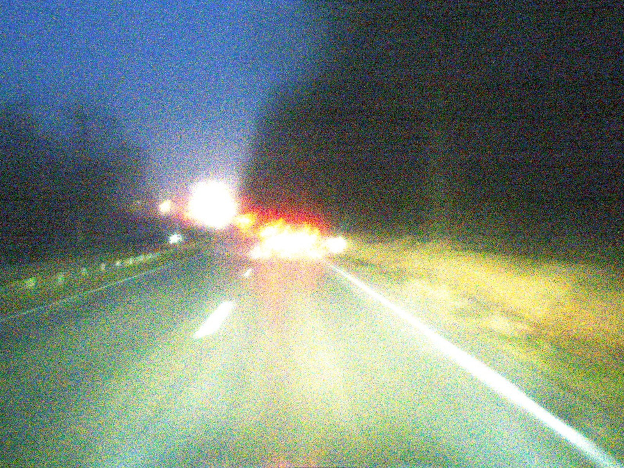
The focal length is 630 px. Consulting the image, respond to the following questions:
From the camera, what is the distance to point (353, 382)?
644cm

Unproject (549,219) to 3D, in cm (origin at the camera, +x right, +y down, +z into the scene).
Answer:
(631, -36, 1671)

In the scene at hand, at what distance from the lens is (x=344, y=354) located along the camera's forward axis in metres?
7.89

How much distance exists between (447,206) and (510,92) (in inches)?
291

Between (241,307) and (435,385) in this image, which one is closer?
(435,385)

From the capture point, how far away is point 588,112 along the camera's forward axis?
1501cm

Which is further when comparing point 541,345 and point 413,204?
point 413,204

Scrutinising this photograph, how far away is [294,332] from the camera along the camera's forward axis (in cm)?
949

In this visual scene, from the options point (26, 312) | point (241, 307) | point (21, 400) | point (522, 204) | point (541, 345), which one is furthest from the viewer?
point (522, 204)

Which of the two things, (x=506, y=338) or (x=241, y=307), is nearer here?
(x=506, y=338)

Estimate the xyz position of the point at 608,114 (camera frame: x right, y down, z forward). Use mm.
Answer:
(7075, -2719, 14986)

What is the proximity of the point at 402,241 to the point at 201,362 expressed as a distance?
2612cm

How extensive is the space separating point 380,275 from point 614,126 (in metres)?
7.64

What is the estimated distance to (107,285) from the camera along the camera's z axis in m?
17.3

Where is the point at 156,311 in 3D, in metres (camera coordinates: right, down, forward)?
(-2.99, 1.42, 12.15)

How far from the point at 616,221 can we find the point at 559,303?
253 inches

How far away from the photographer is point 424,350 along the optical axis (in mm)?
8163

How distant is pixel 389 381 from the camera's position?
256 inches

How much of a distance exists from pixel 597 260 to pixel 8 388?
1028cm

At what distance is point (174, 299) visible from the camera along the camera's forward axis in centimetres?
1424

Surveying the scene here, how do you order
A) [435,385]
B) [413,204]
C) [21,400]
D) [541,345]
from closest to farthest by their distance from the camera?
[21,400] → [435,385] → [541,345] → [413,204]

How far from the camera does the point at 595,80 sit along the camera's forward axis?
568 inches

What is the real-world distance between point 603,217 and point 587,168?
6.37ft
